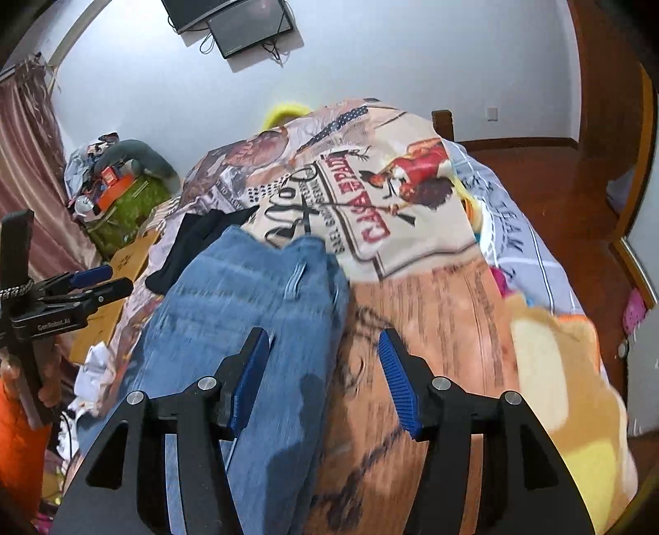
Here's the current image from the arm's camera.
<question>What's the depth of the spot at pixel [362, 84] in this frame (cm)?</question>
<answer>110.1 centimeters</answer>
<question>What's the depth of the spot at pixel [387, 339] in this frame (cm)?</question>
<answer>10.7 centimeters</answer>
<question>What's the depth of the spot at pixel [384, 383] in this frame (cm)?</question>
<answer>19.7 centimeters</answer>
